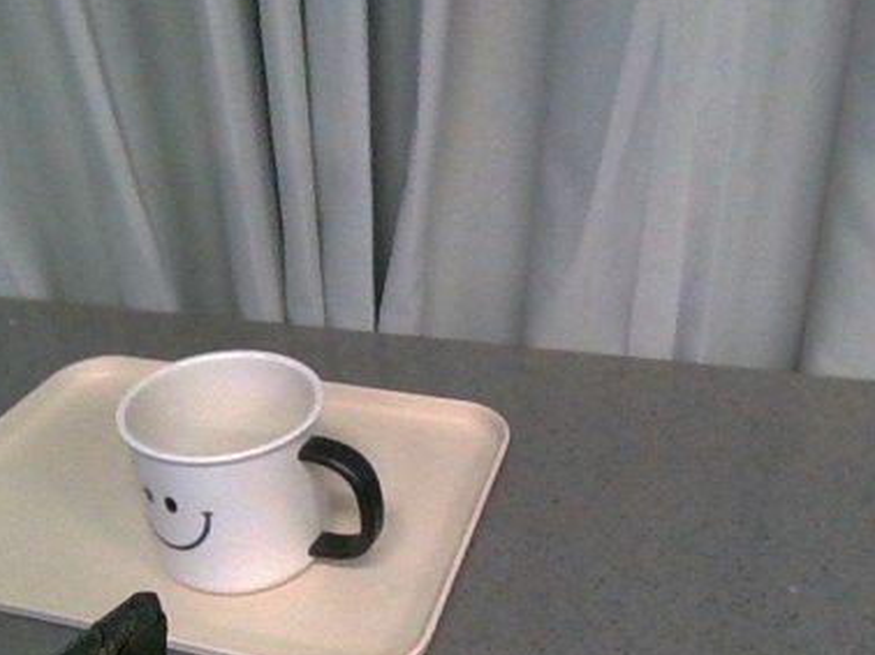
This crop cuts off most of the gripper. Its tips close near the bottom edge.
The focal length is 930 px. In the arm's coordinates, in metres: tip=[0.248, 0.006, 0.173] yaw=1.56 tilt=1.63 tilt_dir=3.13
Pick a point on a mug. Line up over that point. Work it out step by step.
Mug: at (223, 468)
Going straight down, the gripper lands: below the image
Error right in the image ≈ -0.115 m
Error up in the image ≈ 0.253 m
Image right, in the arm's axes = (cos(yaw), sin(yaw)) = (cos(1.56), sin(1.56)) = (0.011, 1.000)
Image up, in the arm's axes = (-sin(yaw), cos(yaw)) = (-1.000, 0.011)
Move = error right * image right + error up * image up = -0.115 * (0.011, 1.000) + 0.253 * (-1.000, 0.011) = (-0.254, -0.112) m
Target = tip + move = (0.248, 0.006) + (-0.254, -0.112) = (-0.006, -0.106) m
Length of the move = sqrt((-0.254)^2 + (-0.112)^2) = 0.278 m
Lined up to begin with (within 0.02 m)? 0.278 >= 0.02, so no
